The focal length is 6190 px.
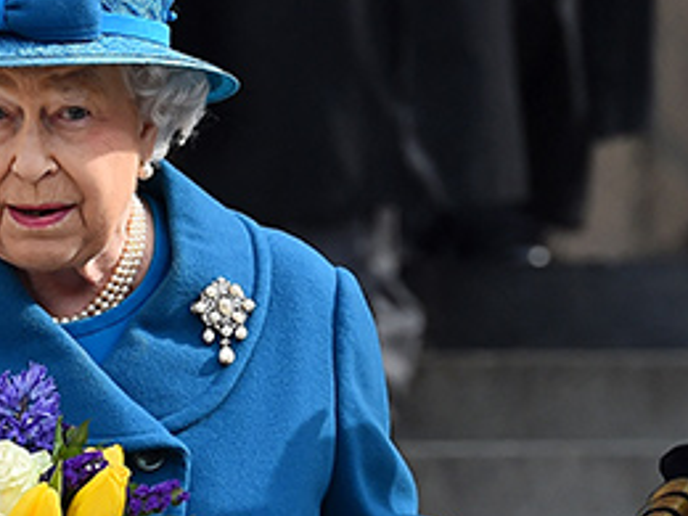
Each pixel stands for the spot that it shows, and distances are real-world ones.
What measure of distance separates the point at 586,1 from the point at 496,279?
1.09m

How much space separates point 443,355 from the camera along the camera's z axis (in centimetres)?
1438

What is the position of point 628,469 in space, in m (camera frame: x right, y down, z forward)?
(0.59, 0.44, 12.78)

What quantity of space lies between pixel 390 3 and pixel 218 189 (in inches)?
27.8

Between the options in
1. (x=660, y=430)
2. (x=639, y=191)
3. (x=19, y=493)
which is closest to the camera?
(x=19, y=493)

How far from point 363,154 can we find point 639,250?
8.02 m

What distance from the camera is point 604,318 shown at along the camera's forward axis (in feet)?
50.4

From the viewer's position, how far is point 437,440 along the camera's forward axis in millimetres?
13742

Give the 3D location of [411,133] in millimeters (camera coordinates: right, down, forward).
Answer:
(161, -297, 14778)

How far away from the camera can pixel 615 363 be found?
1371 centimetres

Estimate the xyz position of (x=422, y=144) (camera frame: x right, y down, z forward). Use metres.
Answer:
(0.19, -0.27, 14.80)

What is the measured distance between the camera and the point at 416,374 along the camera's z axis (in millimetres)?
13940

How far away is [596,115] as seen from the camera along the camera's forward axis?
1625 centimetres

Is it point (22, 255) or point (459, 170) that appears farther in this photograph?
point (459, 170)

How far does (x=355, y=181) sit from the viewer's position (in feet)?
46.5

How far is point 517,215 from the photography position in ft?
52.9

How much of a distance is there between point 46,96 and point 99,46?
9 cm

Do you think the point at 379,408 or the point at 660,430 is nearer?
the point at 379,408

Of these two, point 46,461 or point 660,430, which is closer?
point 46,461

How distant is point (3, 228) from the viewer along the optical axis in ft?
21.4

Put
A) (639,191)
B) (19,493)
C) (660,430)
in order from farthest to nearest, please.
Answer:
(639,191) > (660,430) > (19,493)

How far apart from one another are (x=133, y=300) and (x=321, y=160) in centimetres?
739

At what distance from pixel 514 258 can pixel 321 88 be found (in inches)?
75.5
